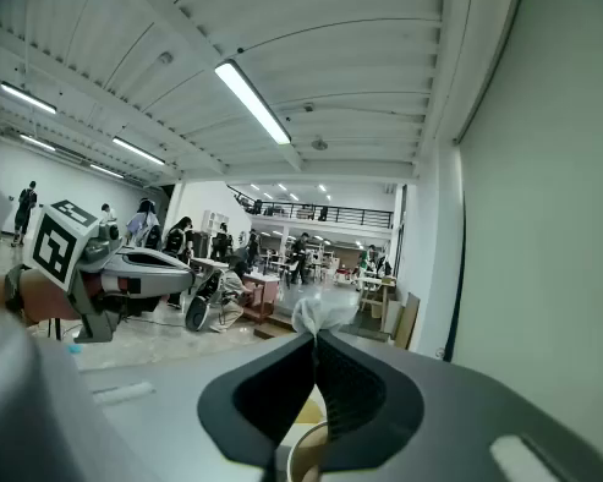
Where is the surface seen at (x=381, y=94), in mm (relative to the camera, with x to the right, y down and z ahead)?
(738, -1423, 1419)

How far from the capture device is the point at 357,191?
16.850 feet

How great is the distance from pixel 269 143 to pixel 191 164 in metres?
2.545

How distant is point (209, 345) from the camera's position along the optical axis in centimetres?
192.5

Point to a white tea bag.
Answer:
(321, 307)

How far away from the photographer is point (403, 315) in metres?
2.106

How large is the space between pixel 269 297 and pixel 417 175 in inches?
118.36

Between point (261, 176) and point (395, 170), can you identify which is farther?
point (261, 176)

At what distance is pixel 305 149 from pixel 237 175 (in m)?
1.680

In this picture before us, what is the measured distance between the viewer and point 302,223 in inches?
209.44

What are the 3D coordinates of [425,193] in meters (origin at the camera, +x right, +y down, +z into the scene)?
(1.486, -0.580, 1.929)

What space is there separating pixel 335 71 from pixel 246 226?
4922 mm

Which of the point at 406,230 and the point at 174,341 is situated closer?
the point at 174,341

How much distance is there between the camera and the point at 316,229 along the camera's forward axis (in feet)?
17.464

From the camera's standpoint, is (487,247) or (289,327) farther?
(289,327)

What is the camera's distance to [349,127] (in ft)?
6.679

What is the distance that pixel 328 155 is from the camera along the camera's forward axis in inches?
109.97

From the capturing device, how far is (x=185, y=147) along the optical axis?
121.76 inches
